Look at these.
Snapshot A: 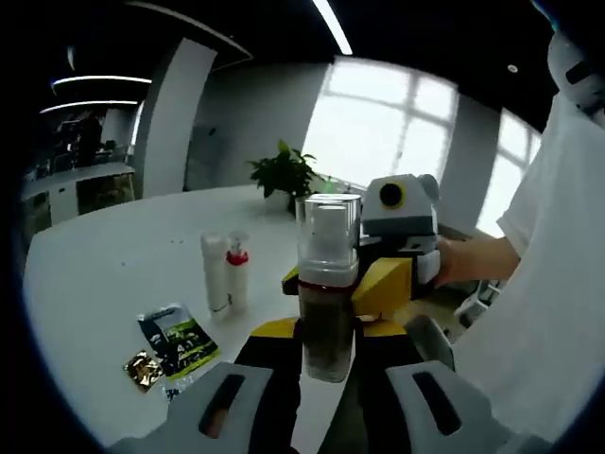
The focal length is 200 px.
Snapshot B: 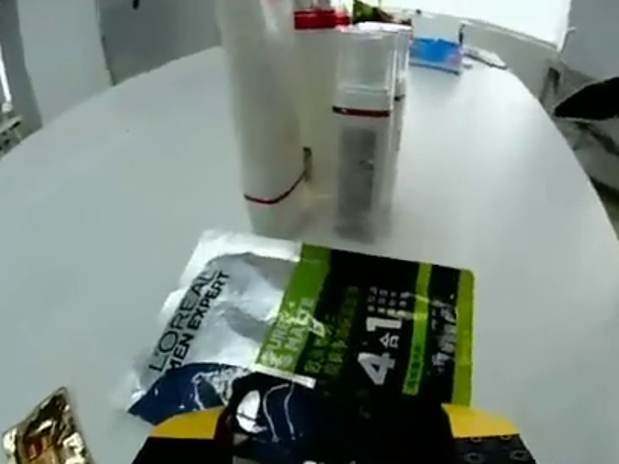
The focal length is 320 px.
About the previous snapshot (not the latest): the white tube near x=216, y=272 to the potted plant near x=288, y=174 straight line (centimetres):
79.9
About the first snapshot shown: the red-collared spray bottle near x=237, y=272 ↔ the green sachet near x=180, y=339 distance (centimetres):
17.3
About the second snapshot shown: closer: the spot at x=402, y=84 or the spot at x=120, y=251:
spot at x=402, y=84
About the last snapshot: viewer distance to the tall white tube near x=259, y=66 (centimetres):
12.7
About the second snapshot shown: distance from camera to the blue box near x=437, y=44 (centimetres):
60.3
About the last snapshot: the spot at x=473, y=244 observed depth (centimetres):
18.9
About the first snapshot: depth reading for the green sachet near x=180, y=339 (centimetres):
24.9
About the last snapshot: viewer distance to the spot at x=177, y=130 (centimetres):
37.5
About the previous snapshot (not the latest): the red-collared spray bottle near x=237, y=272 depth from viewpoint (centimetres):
33.6
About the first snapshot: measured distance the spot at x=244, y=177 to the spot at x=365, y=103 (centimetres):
191.6
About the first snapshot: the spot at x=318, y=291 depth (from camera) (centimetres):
8.7
